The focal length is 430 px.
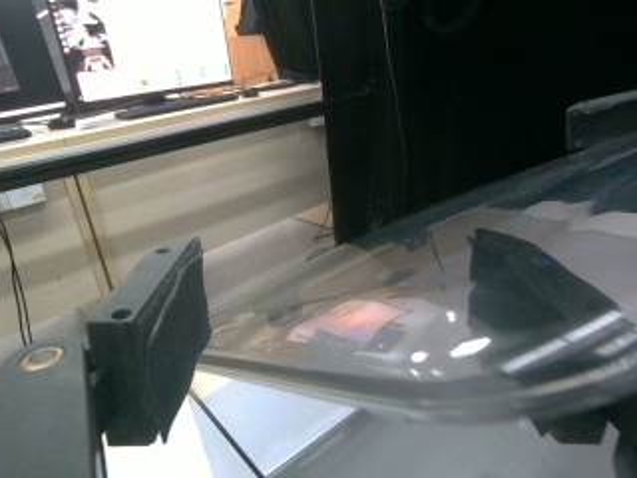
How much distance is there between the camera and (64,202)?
117.6cm

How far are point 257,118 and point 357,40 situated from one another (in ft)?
1.379

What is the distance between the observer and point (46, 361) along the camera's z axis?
6.1cm

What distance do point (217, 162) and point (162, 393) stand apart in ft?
4.898

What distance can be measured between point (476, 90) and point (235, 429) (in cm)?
132.0

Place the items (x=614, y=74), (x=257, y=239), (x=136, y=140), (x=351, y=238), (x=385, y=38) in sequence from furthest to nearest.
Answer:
(x=257, y=239) → (x=351, y=238) → (x=385, y=38) → (x=614, y=74) → (x=136, y=140)

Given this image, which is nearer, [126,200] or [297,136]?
[126,200]

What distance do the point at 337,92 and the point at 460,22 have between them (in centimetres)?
41.2

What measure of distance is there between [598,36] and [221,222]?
48.08 inches

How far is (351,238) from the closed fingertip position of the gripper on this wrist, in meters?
1.440

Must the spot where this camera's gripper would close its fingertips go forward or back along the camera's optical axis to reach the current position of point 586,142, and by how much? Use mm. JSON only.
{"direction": "forward", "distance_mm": 123}

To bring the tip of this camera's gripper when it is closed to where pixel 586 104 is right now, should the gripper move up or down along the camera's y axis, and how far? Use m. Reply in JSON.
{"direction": "up", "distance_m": 0.077}

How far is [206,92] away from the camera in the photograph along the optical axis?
66.21 inches

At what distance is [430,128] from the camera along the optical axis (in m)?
1.457

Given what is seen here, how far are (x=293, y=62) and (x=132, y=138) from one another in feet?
3.755

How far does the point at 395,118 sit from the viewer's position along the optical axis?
4.503 ft

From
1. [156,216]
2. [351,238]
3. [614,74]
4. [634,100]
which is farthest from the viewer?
[351,238]

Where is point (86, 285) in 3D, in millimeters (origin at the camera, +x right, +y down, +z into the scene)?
(-709, 143, 1279)

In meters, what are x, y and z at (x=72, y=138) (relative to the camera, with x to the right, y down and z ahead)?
(-0.670, -0.274, 1.137)

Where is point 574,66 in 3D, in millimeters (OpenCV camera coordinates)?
(646, -436, 1123)

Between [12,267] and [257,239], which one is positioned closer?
[12,267]

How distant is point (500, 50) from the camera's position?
4.065ft

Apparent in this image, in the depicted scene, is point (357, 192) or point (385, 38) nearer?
point (385, 38)

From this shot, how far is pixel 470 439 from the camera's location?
24.5cm

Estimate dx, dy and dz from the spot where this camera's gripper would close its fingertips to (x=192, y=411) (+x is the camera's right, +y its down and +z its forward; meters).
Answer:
(-0.086, 0.105, 0.163)

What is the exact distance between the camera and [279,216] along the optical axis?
1758 millimetres

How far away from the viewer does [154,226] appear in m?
1.399
